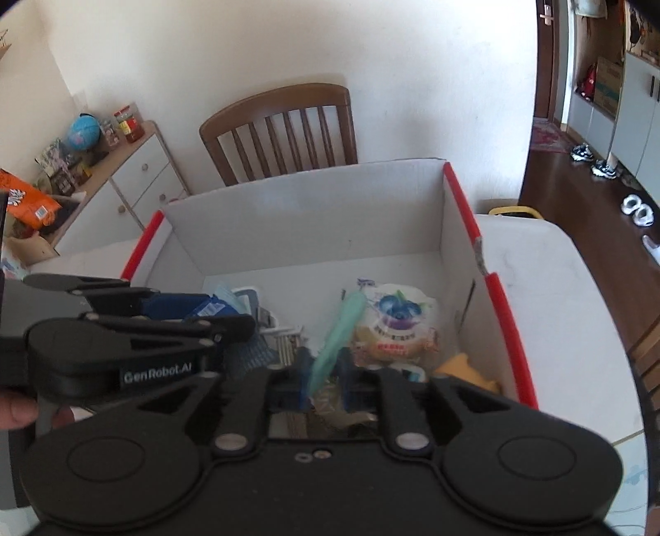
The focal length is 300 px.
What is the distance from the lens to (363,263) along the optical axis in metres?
0.318

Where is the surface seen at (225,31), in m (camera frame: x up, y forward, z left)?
(0.730, 0.641, 0.282)

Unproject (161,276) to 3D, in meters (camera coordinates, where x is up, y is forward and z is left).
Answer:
(0.005, 0.272, 0.157)

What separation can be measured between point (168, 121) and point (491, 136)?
1.112 m

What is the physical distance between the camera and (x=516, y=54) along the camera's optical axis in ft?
1.909

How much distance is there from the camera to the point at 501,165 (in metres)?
0.907

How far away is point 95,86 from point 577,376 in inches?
56.72

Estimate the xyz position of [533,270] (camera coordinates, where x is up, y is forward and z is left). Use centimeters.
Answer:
(1.1, 26.8, -22.2)

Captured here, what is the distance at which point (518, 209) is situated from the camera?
0.965m

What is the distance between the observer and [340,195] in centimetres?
26.4

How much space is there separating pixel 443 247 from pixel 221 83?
88.7cm

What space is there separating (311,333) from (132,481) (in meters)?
0.243

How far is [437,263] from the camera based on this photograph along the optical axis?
0.297 m

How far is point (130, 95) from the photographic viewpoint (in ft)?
2.572

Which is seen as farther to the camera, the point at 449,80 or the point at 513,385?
the point at 449,80

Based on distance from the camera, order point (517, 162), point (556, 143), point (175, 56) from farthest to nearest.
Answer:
point (556, 143) → point (517, 162) → point (175, 56)

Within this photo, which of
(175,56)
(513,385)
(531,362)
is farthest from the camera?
(175,56)

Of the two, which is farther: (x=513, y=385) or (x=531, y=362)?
(x=531, y=362)

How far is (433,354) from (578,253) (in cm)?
23.8

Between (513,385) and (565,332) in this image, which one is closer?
(513,385)

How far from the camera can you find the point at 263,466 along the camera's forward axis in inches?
1.96

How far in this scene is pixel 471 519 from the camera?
0.034 m

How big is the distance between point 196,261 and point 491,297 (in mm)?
301
